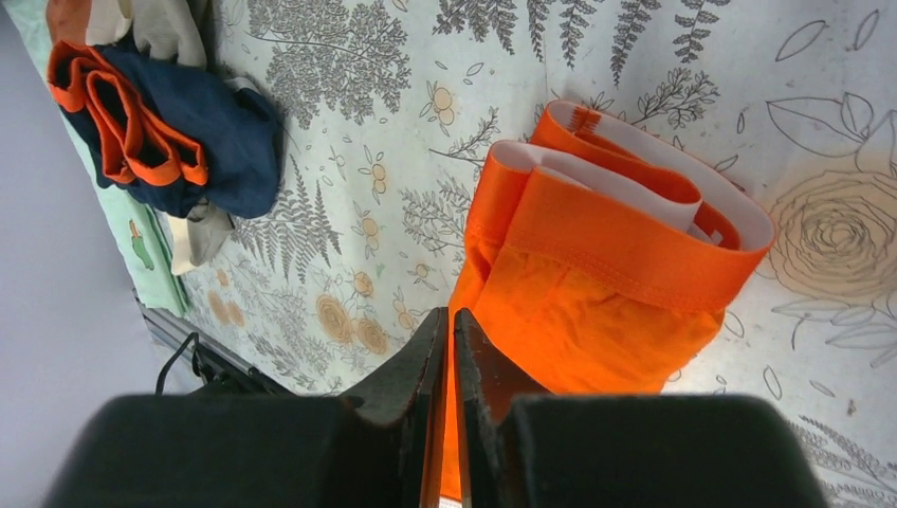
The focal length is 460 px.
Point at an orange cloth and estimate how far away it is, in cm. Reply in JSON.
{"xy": [611, 261], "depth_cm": 14.6}
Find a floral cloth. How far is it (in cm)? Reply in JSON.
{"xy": [403, 82], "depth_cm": 21.5}
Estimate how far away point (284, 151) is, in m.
0.297
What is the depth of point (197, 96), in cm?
28.0
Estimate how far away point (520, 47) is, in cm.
17.3
